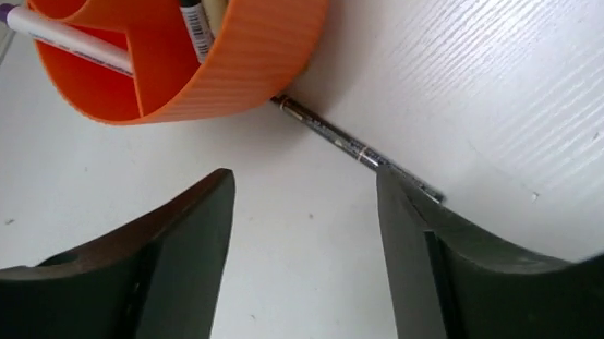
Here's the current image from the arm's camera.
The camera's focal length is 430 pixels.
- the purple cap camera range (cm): 22.7
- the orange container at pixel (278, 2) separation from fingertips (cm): 8.0
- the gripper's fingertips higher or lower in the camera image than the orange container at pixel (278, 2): lower
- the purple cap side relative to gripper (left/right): left
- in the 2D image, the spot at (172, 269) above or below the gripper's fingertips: below
